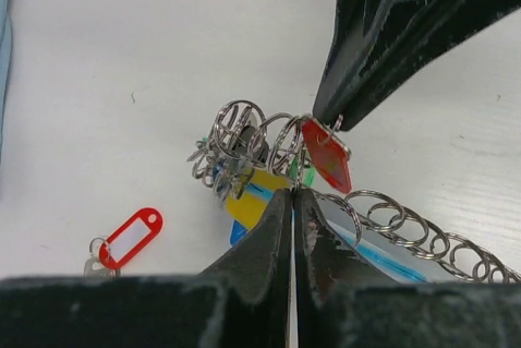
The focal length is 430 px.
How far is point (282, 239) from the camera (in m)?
0.097
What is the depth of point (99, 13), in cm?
35.6
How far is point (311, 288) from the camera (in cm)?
6.8
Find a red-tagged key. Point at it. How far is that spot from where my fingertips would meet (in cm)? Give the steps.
Where the fingertips would meet: pixel (293, 197), depth ≈ 14.9 cm
Red-tagged key: pixel (138, 230), depth ≈ 28.5 cm
Forward = object depth - fingertip depth = 28.5 - 14.9 = 13.6 cm
Right of the fingertips ≈ -10.6 cm
Down from the fingertips ≈ 4.0 cm
Distance = √(forward² + right² + down²) = √(13.6² + (-10.6)² + 4.0²) = 17.7 cm
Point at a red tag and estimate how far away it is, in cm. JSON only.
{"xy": [328, 153], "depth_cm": 14.8}
